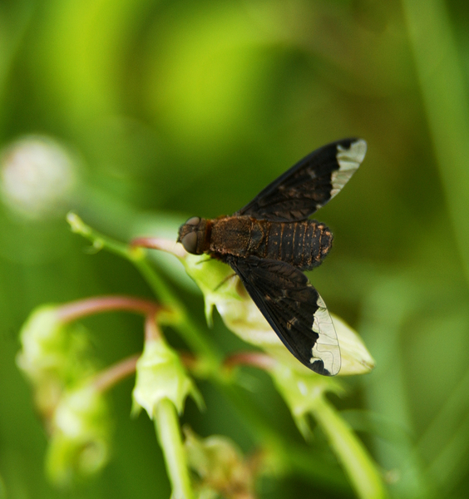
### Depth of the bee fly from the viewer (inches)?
2.2

